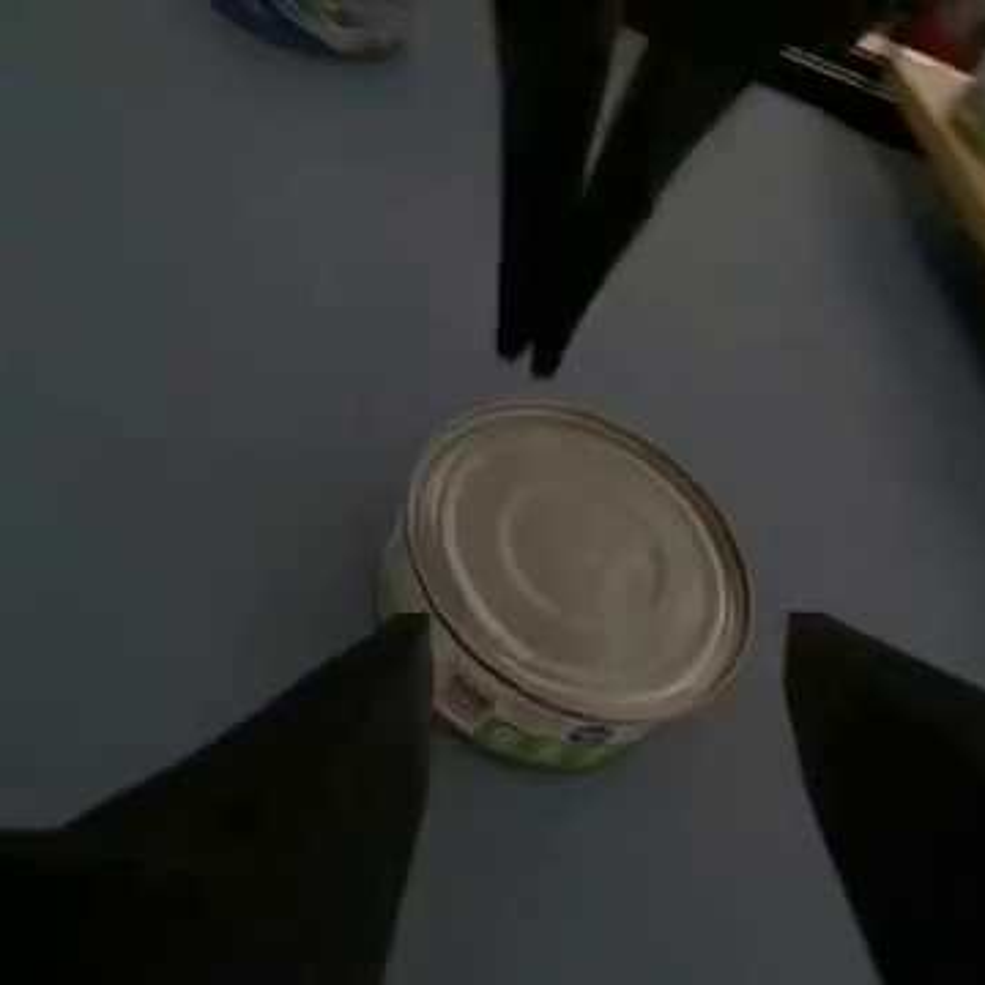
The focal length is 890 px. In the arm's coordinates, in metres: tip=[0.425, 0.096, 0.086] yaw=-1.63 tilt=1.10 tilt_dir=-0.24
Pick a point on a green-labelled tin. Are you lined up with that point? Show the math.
Green-labelled tin: pixel (570, 581)
Going straight down, the gripper lands at: (420, 883)
Gap right in the picture ≈ 0.015 m
Gap up in the picture ≈ 0.047 m
Picture right, in the arm's axes = (cos(yaw), sin(yaw)) = (cos(-1.63), sin(-1.63)) = (-0.059, -0.998)
Picture up, in the arm's axes = (-sin(yaw), cos(yaw)) = (0.998, -0.059)
Move = gap right * picture right + gap up * picture up = 0.015 * (-0.059, -0.998) + 0.047 * (0.998, -0.059) = (0.046, -0.018) m
Goal = tip + move = (0.425, 0.096) + (0.046, -0.018) = (0.471, 0.078) m
Distance to move = sqrt(0.046^2 + (-0.018)^2) = 0.049 m
Lined up (within 0.02 m)? 0.049 >= 0.02, so no
